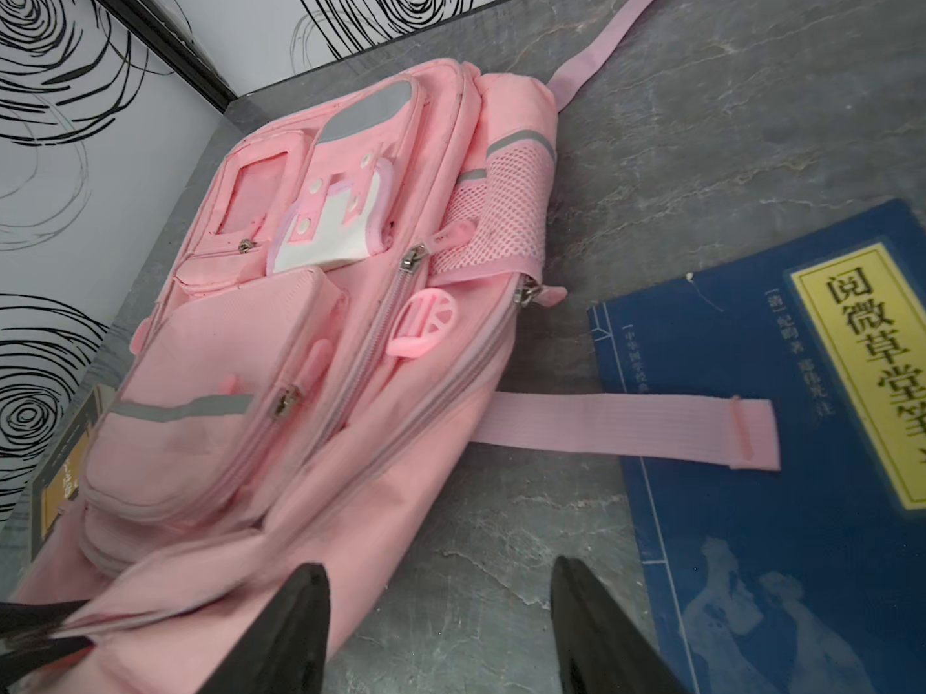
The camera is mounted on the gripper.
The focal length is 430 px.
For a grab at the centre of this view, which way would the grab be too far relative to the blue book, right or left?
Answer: left
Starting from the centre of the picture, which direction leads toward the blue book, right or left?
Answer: right
